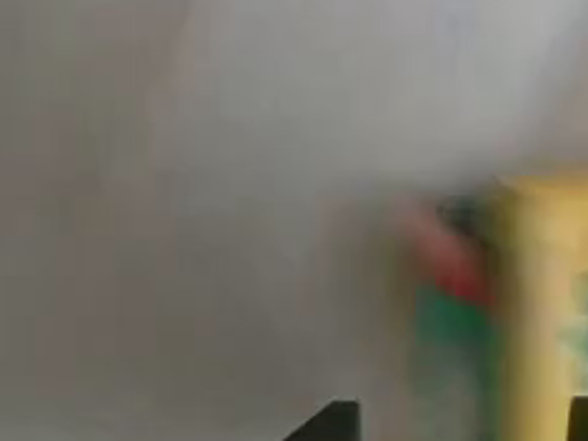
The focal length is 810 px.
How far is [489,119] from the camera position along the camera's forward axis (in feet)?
0.356

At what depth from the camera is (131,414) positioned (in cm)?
10.3

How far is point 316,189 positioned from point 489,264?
2.6 centimetres

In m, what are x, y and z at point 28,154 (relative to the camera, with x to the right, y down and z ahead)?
(-0.028, -0.007, 0.093)

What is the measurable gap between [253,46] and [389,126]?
20 millimetres

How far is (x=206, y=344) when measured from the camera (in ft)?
0.341

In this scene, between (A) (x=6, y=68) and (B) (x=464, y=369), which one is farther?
(B) (x=464, y=369)

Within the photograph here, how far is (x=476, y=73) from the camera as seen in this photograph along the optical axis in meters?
0.106

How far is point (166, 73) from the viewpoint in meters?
0.095

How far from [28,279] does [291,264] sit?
0.101ft

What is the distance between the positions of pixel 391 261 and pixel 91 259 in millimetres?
38

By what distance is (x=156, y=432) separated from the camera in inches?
4.11

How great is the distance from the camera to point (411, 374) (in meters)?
0.114

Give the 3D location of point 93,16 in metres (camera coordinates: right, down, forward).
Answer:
(-0.021, -0.021, 0.091)

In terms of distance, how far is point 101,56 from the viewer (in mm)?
92

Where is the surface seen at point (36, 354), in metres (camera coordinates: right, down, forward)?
(-0.030, 0.016, 0.098)

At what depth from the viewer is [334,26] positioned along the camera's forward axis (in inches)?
3.91

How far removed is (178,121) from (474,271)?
0.140 feet

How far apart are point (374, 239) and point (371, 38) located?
25 millimetres
